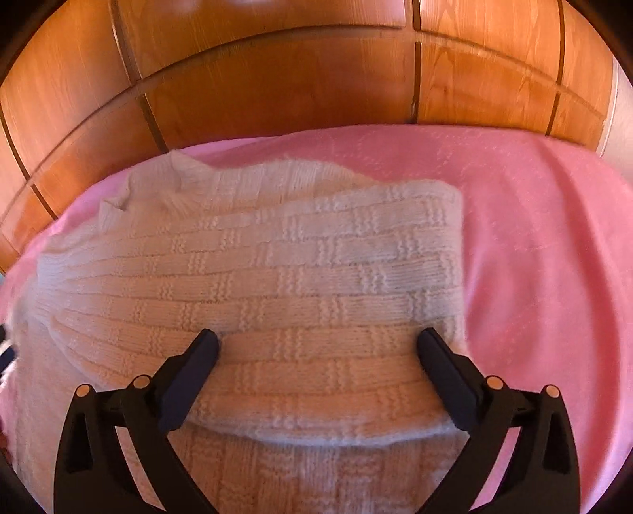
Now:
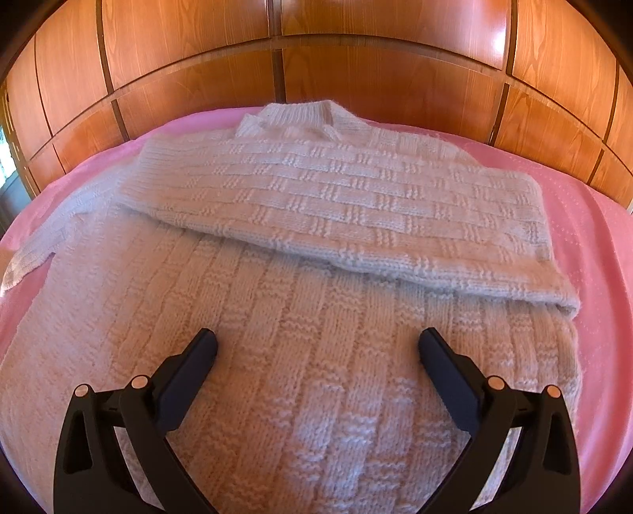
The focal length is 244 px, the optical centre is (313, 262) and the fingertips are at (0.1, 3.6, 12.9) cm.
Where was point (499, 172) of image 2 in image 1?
[373, 195]
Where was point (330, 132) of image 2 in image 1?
[167, 200]
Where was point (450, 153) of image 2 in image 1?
[306, 177]
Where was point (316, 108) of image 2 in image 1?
[168, 163]
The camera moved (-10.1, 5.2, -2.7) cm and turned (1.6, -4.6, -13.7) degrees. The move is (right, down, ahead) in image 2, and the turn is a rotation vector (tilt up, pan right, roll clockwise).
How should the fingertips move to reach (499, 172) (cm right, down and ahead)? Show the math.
In image 1: (373, 195)
Lens distortion: too large to triangulate
Depth by eye ~ 14.5 cm
Right of the camera ~ 15.1 cm
Down from the camera ~ -7.3 cm
Offset = (right, down, depth) - fingertips = (15.1, -7.3, 14.5) - (0.1, 3.6, 12.9) = (15.0, -10.9, 1.6) cm
Is that point where the fingertips would close? no
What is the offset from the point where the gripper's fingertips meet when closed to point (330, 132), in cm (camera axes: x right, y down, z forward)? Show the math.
In image 1: (167, 200)
Lens distortion: too large to triangulate
Depth by eye ~ 18.9 cm
Right of the camera ~ 1.4 cm
Down from the camera ~ -11.2 cm
Offset = (right, down, depth) - fingertips = (1.4, -11.2, 18.9) - (0.1, 3.6, 12.9) = (1.3, -14.8, 6.0) cm
Is that point where the fingertips would close? no
